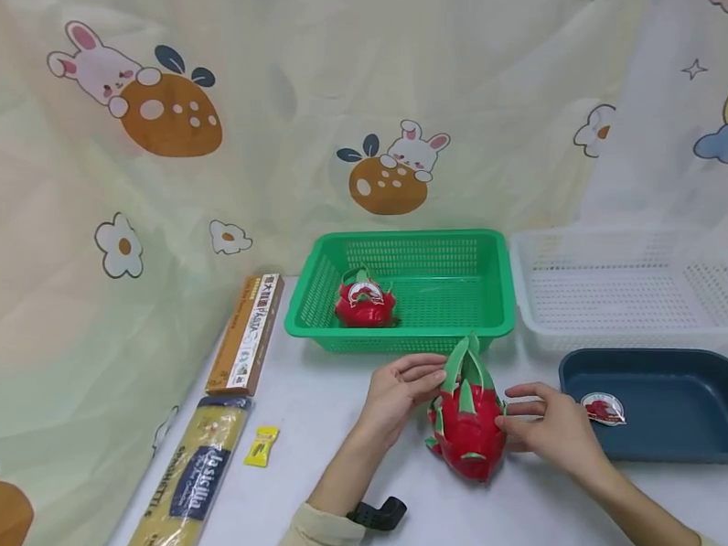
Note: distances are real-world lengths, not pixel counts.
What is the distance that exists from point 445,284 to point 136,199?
0.513 m

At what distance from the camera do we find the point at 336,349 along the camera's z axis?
0.713 meters

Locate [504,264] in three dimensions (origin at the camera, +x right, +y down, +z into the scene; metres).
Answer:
(0.232, -0.017, 0.682)

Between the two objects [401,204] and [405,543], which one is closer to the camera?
[405,543]

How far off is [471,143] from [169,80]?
41.2 cm

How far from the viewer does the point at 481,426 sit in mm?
500

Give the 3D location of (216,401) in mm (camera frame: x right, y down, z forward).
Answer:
(-215, 211, 665)

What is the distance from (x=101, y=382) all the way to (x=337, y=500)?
0.310 metres

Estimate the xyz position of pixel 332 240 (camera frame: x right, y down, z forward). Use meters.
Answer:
(-0.057, -0.069, 0.822)

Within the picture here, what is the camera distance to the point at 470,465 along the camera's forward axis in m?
0.491

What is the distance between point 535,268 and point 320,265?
0.406 meters

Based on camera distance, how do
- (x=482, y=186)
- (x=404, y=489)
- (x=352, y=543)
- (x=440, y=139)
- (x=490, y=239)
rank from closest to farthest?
(x=352, y=543) < (x=404, y=489) < (x=440, y=139) < (x=482, y=186) < (x=490, y=239)

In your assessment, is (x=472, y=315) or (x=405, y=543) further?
(x=472, y=315)

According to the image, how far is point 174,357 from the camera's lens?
66.5cm

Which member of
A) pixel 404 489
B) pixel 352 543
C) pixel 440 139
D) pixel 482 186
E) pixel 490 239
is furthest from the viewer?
pixel 490 239

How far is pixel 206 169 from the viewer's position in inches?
28.07

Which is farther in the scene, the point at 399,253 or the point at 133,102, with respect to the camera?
the point at 399,253

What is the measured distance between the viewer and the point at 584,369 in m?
0.599

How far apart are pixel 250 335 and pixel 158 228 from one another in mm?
235

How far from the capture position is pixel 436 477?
0.545m

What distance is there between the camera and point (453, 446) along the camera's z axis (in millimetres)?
501

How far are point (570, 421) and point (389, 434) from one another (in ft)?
0.690

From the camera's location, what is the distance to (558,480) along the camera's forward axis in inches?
20.35
